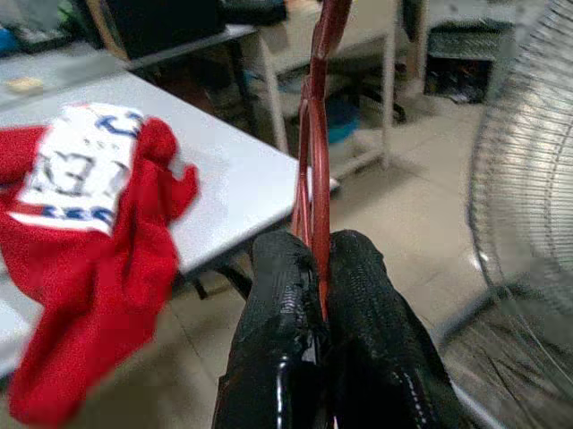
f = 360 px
Compute the depth of the spot at pixel (x=279, y=20) in camera coordinates. [millimeters] 980 mm
Any idea how far the spot at pixel (x=122, y=63) is from the spot at pixel (x=83, y=20) (millimeters)? 334 mm
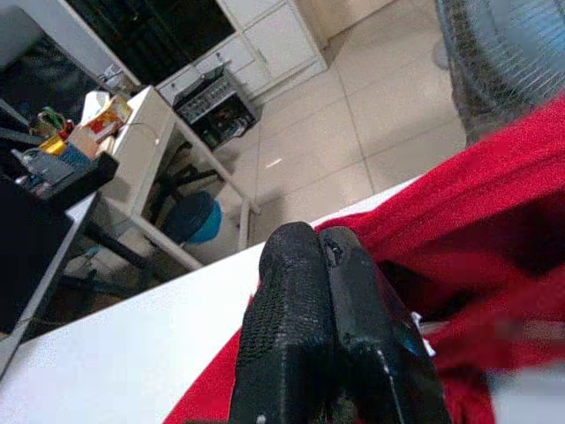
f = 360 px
Compute the depth of the spot at pixel (x=220, y=271) in camera coordinates. [millimeters] 435 mm
Any idea how far the spot at pixel (x=485, y=170) is from the spot at pixel (x=75, y=224) (millimeters)? 919 mm
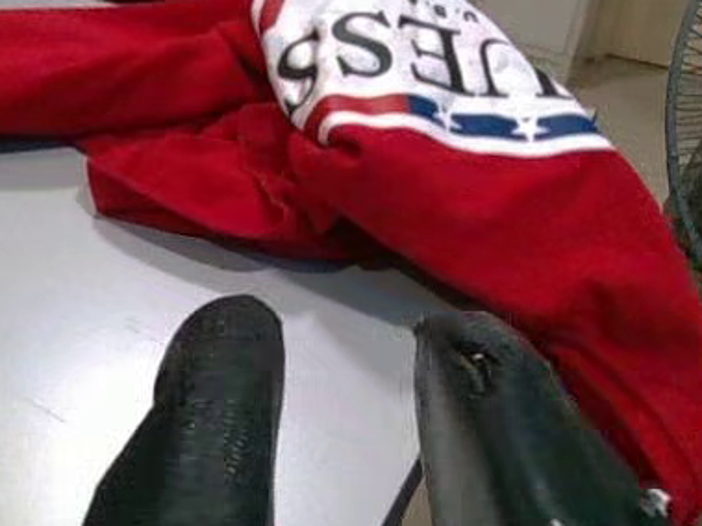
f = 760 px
Compute the depth of the spot at pixel (x=471, y=352) in camera coordinates. [millimeters] 82 mm
Any idea how far the spot at pixel (x=428, y=130) is from the spot at pixel (x=45, y=395) (millimeters)? 150 mm
